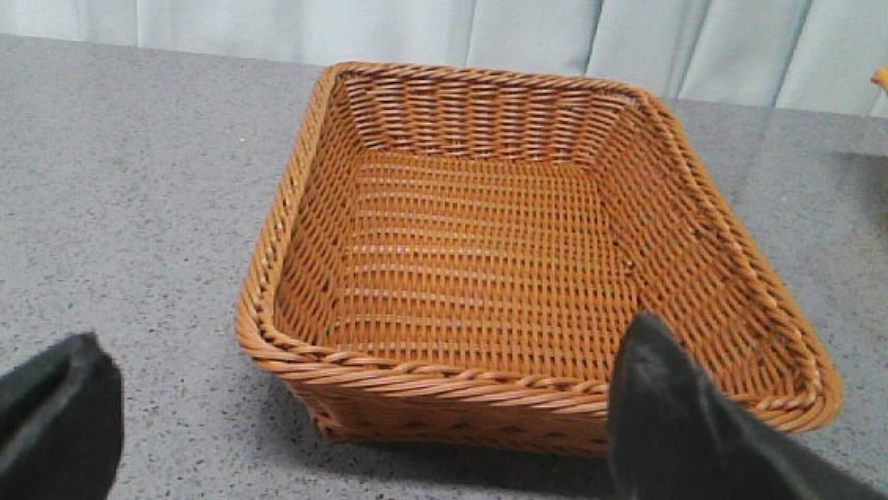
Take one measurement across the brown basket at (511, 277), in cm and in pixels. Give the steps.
Actual span ≈ 24.3 cm
Edges: (256, 244), (777, 276)
Span in the image = √((777 - 256)² + (276 - 244)²) = 522 px
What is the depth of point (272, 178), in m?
0.54
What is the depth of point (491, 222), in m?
0.50
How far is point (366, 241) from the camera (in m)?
0.47
